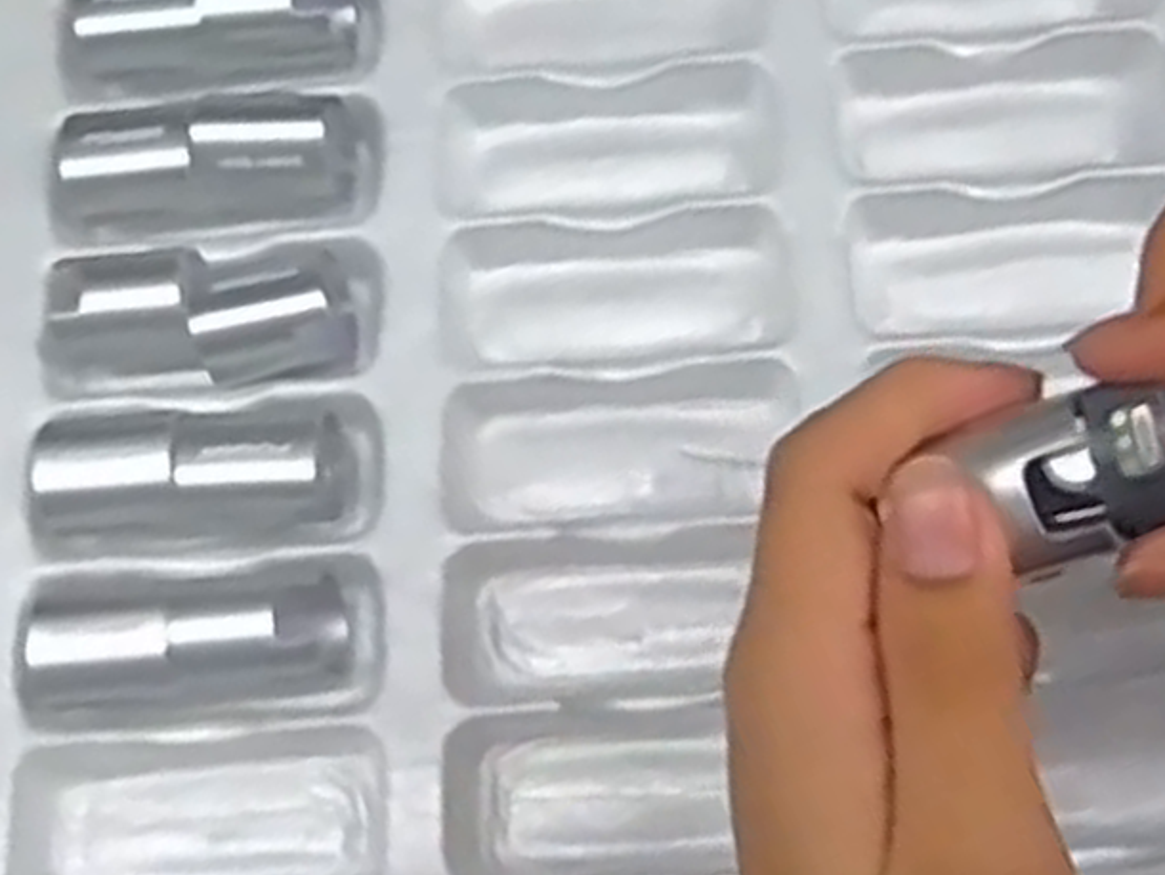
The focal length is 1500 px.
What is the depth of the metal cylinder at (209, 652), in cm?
37.3
